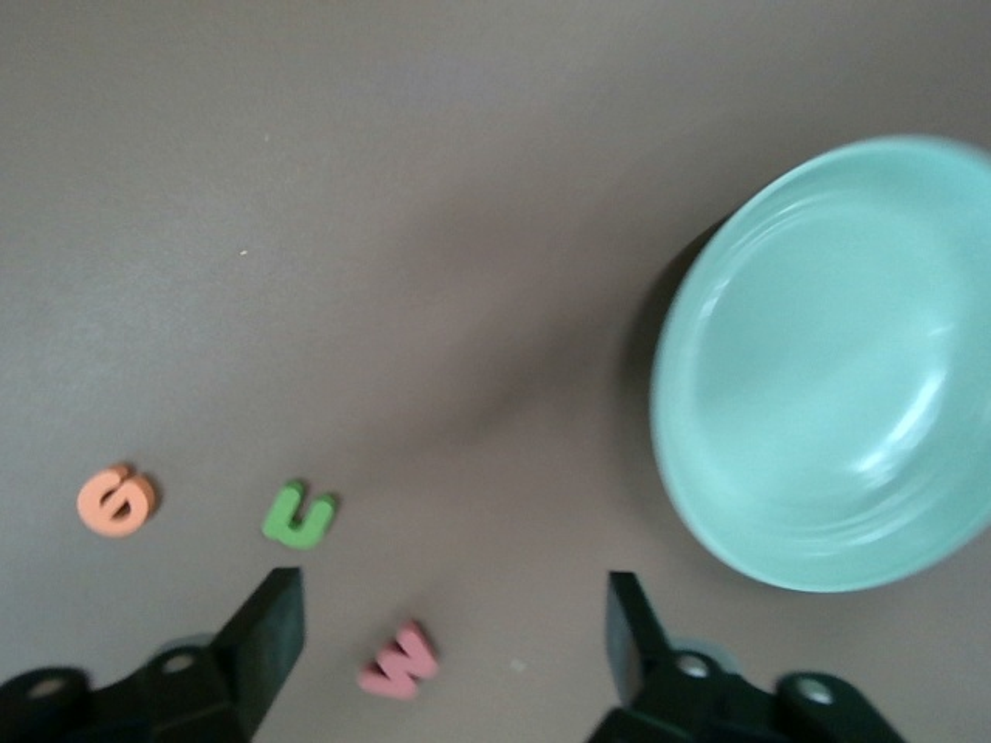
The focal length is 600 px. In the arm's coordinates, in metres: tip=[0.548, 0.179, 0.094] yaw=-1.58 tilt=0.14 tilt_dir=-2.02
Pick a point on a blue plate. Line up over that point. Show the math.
Blue plate: pixel (821, 393)
Spot straight below the gripper: (442, 472)
Offset right in the image ≈ 0.174 m
Offset up in the image ≈ 0.029 m
Image right, in the arm's axes = (cos(yaw), sin(yaw)) = (cos(-1.58), sin(-1.58)) = (-0.009, -1.000)
Image up, in the arm's axes = (-sin(yaw), cos(yaw)) = (1.000, -0.009)
Move = offset right * image right + offset up * image up = 0.174 * (-0.009, -1.000) + 0.029 * (1.000, -0.009) = (0.027, -0.174) m
New position = tip + move = (0.548, 0.179) + (0.027, -0.174) = (0.575, 0.005) m
Distance to move = sqrt(0.027^2 + (-0.174)^2) = 0.176 m
Lined up before the move (within 0.02 m)? 0.176 >= 0.02, so no
